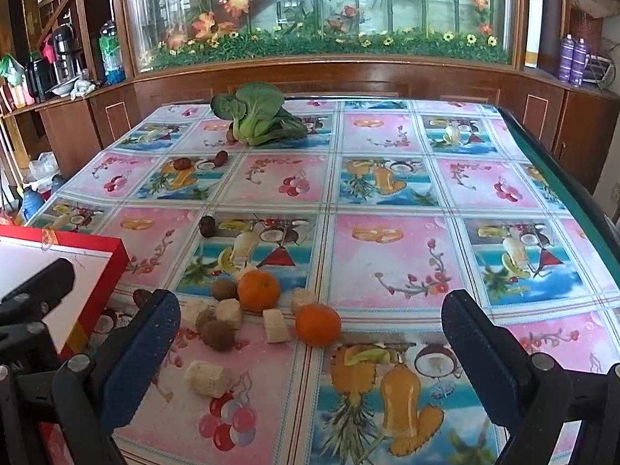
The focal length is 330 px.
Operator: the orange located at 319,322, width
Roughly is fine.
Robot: Approx. 3 cm.
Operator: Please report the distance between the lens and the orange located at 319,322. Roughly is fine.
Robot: Approx. 23 cm.
